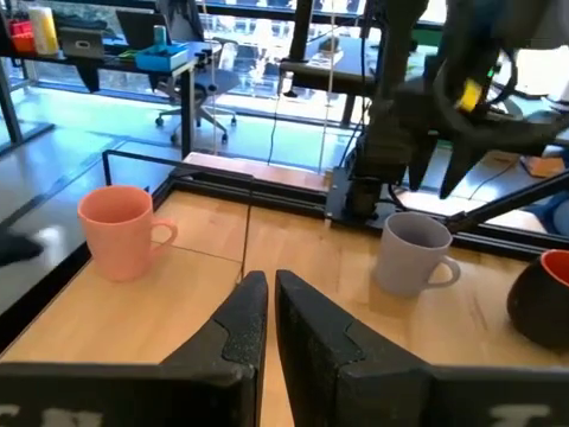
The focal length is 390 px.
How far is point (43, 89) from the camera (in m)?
3.93
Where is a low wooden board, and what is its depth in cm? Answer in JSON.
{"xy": [108, 322], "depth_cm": 44.8}
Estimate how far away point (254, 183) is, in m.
0.79
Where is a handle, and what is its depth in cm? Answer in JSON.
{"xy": [159, 249], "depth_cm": 56.1}
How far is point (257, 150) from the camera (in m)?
3.01
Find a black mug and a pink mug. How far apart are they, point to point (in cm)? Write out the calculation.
Black mug: at (558, 291), depth ≈ 45.2 cm
Pink mug: at (119, 244), depth ≈ 46.7 cm
Difference across the image ≈ 52.9 cm
Depth difference = 46.7 - 45.2 = 1.5 cm
Distance = √(difference across the image² + depth difference²) = √(52.9² + 1.5²) = 52.9 cm
